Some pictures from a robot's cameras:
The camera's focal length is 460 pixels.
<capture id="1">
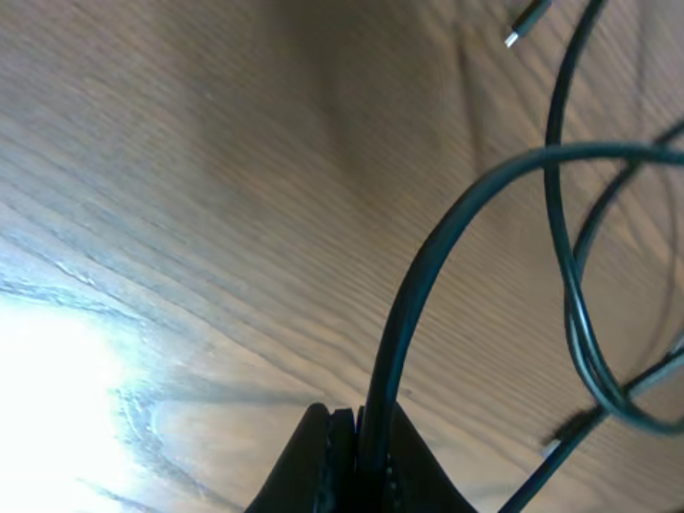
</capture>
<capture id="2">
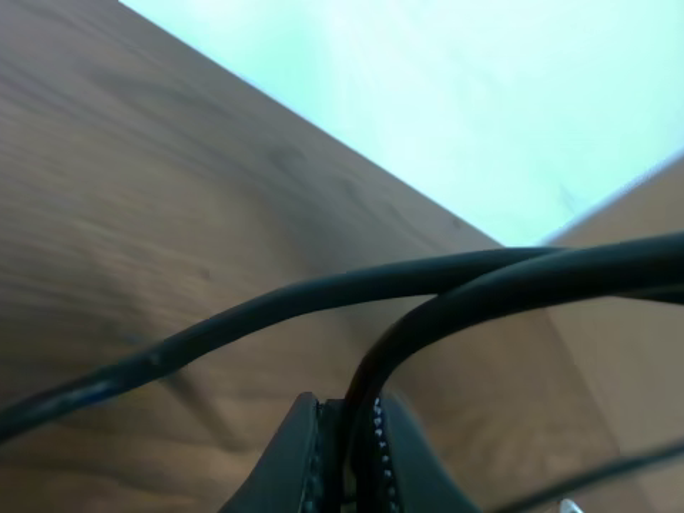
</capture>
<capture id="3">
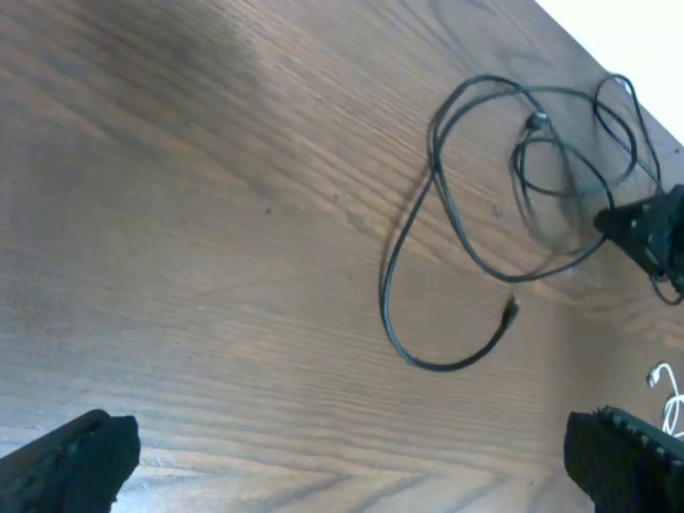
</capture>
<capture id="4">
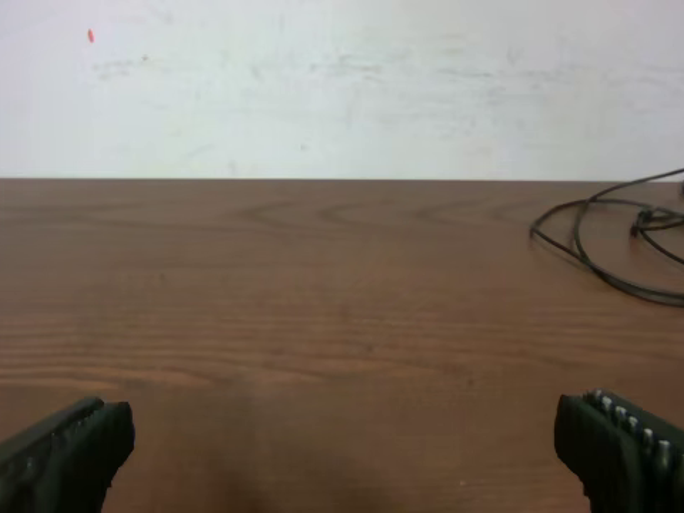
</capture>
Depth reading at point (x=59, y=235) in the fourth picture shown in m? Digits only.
0.465
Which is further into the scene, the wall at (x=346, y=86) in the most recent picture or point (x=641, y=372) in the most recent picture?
wall at (x=346, y=86) in the most recent picture
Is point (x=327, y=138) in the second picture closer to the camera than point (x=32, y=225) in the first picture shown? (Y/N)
N.
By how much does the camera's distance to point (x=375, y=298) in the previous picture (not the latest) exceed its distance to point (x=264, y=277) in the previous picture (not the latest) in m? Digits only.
0.052
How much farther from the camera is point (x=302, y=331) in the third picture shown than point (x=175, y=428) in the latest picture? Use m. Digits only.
0.045
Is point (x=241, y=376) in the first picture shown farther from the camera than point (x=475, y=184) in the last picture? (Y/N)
N.
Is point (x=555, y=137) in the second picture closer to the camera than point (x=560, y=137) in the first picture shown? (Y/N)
N.
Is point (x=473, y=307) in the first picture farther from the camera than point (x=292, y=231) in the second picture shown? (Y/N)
N.
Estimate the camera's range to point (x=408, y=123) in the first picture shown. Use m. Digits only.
0.233
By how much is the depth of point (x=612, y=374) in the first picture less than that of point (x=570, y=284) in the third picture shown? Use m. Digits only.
0.187
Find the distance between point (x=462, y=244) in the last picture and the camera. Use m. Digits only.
0.486
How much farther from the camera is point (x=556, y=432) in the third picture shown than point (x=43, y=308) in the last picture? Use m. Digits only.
0.120
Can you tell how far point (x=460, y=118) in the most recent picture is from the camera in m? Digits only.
0.581
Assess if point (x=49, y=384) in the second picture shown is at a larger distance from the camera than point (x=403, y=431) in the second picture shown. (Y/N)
Y.
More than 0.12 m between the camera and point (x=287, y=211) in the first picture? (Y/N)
Y.
